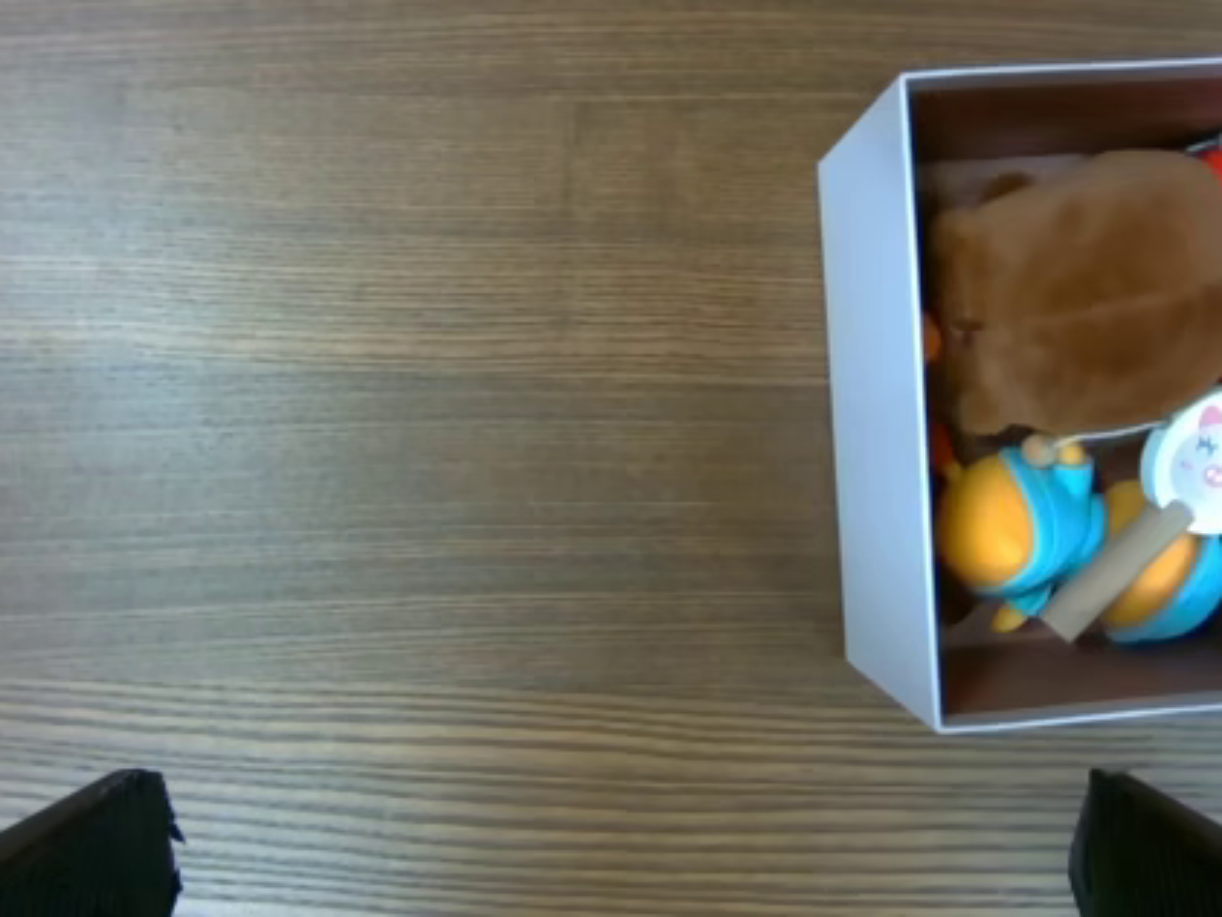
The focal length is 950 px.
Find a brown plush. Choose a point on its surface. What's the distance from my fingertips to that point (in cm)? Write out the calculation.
Where the fingertips would meet: pixel (619, 817), depth ~ 9.5 cm
Brown plush: pixel (1087, 268), depth ~ 28.6 cm
Forward = object depth - fingertip depth = 28.6 - 9.5 = 19.1 cm
Right of the fingertips ~ 14.1 cm
Down from the fingertips ~ -9.9 cm
Total distance = sqrt(forward**2 + right**2 + down**2) = sqrt(19.1**2 + 14.1**2 + (-9.9)**2) = 25.7 cm
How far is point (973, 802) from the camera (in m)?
0.370
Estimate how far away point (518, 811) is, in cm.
36.1
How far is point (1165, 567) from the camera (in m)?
0.314
